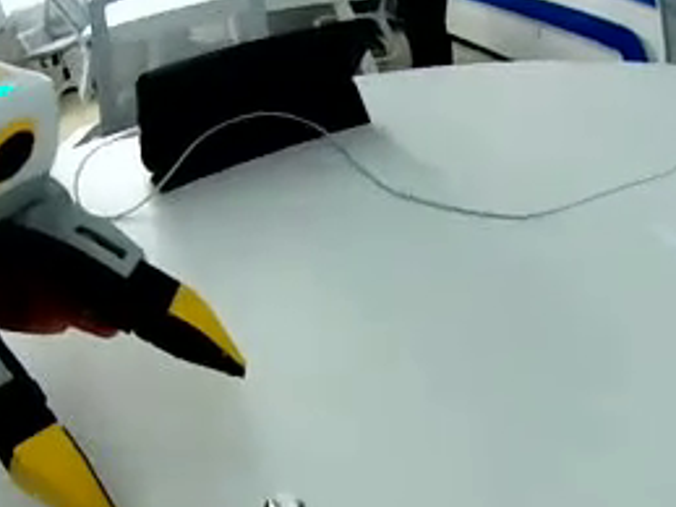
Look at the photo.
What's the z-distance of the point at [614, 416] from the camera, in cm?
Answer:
I'd estimate 24.3 cm.
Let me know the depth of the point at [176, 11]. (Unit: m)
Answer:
About 1.224 m.
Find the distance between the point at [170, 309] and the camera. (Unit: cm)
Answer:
Maybe 22.7 cm.
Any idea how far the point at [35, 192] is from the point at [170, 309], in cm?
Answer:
About 8.0 cm, straight-line.
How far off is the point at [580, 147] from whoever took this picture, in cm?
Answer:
Depth: 50.8 cm.
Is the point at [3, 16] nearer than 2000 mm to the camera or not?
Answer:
No
